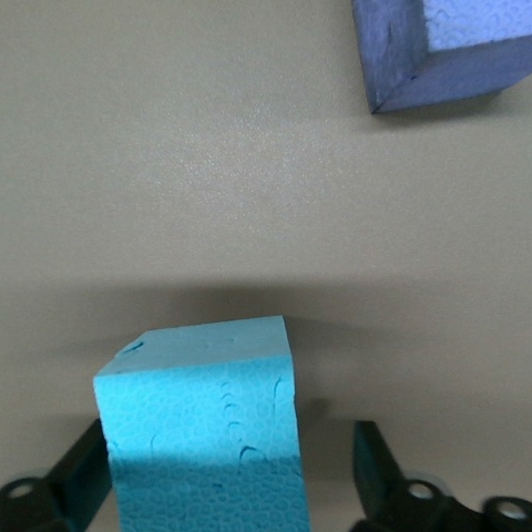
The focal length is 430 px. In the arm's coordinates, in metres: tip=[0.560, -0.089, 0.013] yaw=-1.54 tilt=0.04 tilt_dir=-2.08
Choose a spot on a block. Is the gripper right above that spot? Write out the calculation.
Block: at (200, 432)
Going straight down, the gripper lands at: (236, 433)
Error right in the image ≈ -0.009 m
Error up in the image ≈ 0.019 m
Image right, in the arm's axes = (cos(yaw), sin(yaw)) = (cos(-1.54), sin(-1.54)) = (0.031, -1.000)
Image up, in the arm's axes = (-sin(yaw), cos(yaw)) = (1.000, 0.031)
Move = error right × image right + error up × image up = -0.009 × (0.031, -1.000) + 0.019 × (1.000, 0.031) = (0.019, 0.010) m
Goal = tip + move = (0.560, -0.089) + (0.019, 0.010) = (0.579, -0.079) m
Length of the move = √(0.019² + 0.010²) = 0.021 m
Lined up (within 0.02 m)? 0.021 ≥ 0.02, so no
